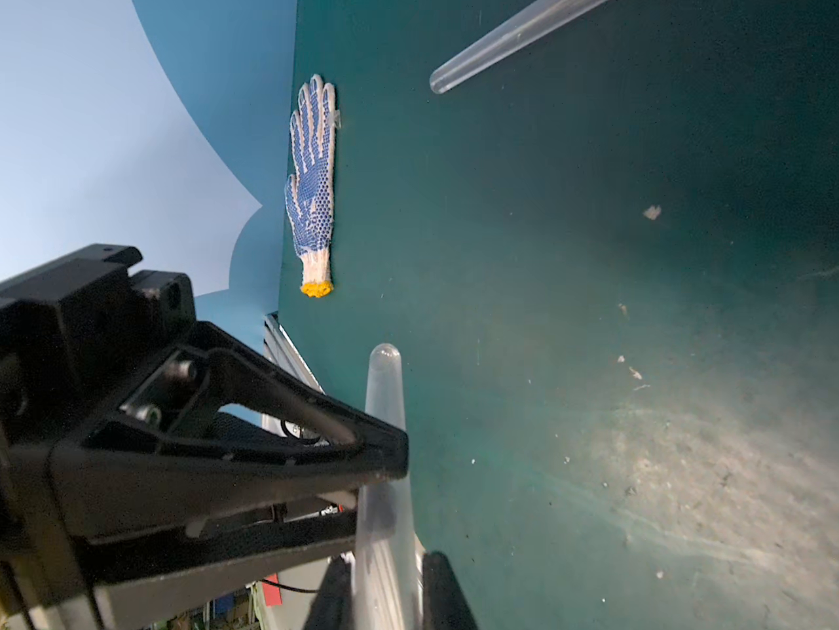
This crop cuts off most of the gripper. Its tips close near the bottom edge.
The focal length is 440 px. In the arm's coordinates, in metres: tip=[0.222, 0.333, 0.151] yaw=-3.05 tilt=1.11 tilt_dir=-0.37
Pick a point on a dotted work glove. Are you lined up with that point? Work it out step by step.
Dotted work glove: pixel (313, 185)
Spot straight below the gripper: (711, 475)
Offset right in the image ~ -0.365 m
Offset up in the image ~ 0.179 m
Image right, in the arm's axes = (cos(yaw), sin(yaw)) = (cos(-3.05), sin(-3.05)) = (-0.996, -0.091)
Image up, in the arm's axes = (-sin(yaw), cos(yaw)) = (0.091, -0.996)
Move = offset right * image right + offset up * image up = -0.365 * (-0.996, -0.091) + 0.179 * (0.091, -0.996) = (0.380, -0.145) m
Target = tip + move = (0.222, 0.333) + (0.380, -0.145) = (0.602, 0.188) m
Length of the move = sqrt(0.380**2 + (-0.145)**2) = 0.407 m
Lined up (within 0.02 m)? 0.407 >= 0.02, so no
